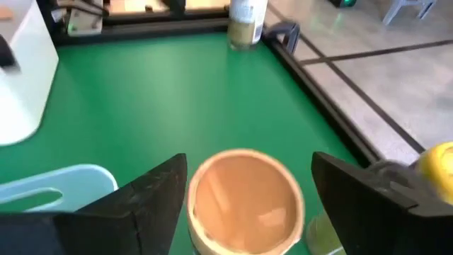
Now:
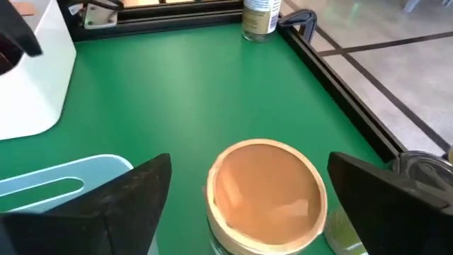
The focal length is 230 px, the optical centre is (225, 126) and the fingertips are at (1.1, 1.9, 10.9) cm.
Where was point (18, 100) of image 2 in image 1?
out of view
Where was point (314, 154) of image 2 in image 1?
[296, 162]
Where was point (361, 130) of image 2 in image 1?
[339, 138]
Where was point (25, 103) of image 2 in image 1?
[0, 112]
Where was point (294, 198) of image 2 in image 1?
[272, 207]
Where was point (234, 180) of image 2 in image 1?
[214, 191]
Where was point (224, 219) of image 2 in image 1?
[204, 231]
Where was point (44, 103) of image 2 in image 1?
[22, 111]
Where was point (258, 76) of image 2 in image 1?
[243, 84]
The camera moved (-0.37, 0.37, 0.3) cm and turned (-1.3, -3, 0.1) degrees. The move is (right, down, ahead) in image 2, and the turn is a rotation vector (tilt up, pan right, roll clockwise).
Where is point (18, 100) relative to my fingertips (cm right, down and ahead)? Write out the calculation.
Match in image 1: out of view, so can't triangulate
Estimated depth: about 22.0 cm
Right of the camera: about -20.1 cm
Down from the camera: about -2.6 cm
Offset = (right, down, depth) - fingertips = (-20.1, -2.6, 22.0) - (1.1, 1.9, 10.9) = (-21.2, -4.5, 11.1) cm
Would the fingertips close on that exact spot? no
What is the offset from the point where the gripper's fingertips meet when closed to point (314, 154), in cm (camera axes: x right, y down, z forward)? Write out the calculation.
Match in image 1: (296, 162)
Lens distortion: small
Without the rotation = (296, 162) rotated by (1.3, 3, -0.1) degrees = (309, 157)
Shift in x = 309 - 314 = -5 px, too small to triangulate
Estimated depth: about 26.0 cm
Right of the camera = (x - centre x) * depth / focal length = (314 - 225) * 26.0 / 230 = 10.1 cm
Down from the camera = (y - centre y) * depth / focal length = (154 - 126) * 26.0 / 230 = 3.2 cm
Offset = (right, down, depth) - fingertips = (10.1, 3.2, 26.0) - (1.1, 1.9, 10.9) = (9.0, 1.3, 15.1) cm
Would the fingertips close on that exact spot? no
